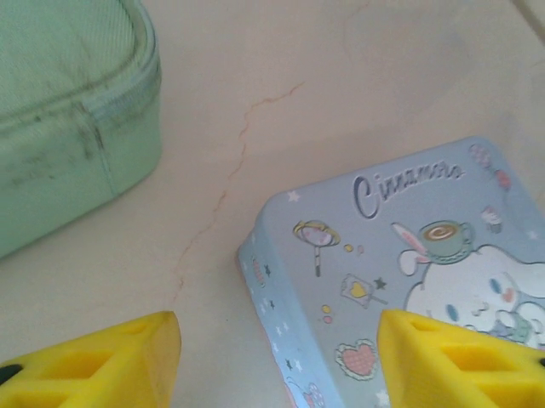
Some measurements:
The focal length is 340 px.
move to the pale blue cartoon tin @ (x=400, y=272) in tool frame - right: 5.9 centimeters / down: 2.6 centimeters / forward: 6.0 centimeters
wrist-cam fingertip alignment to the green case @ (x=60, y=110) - left: 8.4 centimeters / up: 4.9 centimeters
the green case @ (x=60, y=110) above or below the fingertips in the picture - above
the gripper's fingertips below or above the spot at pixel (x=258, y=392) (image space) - above
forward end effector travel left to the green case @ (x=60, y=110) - 6.1 centimeters
